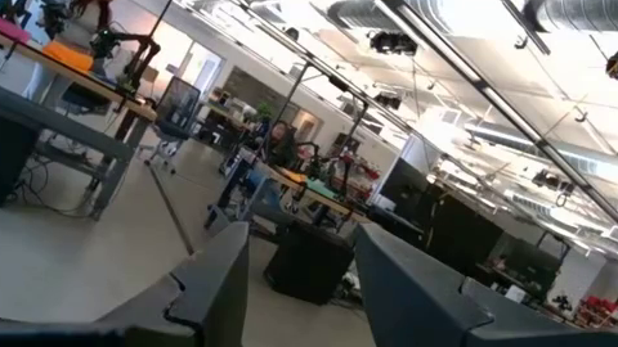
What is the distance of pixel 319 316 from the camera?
298.6 cm

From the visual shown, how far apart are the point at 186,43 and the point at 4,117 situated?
2878 mm

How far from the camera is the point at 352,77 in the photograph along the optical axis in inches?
186.01

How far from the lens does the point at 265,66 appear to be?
4.818m

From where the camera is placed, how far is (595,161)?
13.128ft

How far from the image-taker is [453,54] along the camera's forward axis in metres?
2.997

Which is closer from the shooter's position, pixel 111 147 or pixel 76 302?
pixel 76 302

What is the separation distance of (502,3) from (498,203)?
2.772m

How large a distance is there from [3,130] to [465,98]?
4.147m

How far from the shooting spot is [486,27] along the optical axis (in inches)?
108.17

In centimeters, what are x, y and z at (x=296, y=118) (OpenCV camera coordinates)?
(-14.5, -59.8, 457.8)

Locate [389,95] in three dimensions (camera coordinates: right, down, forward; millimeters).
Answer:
(875, -860, 4698)

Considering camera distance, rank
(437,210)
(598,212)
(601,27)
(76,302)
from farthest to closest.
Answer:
(598,212), (437,210), (601,27), (76,302)

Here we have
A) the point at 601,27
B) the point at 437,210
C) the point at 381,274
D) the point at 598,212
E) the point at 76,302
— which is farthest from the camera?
the point at 598,212

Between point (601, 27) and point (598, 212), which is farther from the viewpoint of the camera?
point (598, 212)

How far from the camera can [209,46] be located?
4.678 m

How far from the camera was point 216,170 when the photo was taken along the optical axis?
15.495 ft

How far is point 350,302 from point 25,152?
2.665 metres

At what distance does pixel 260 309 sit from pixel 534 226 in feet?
11.037

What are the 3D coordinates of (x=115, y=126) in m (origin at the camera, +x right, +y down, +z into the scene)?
(-1.320, -0.320, 2.725)

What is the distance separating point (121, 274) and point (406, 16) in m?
2.411

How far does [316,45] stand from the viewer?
473.1cm
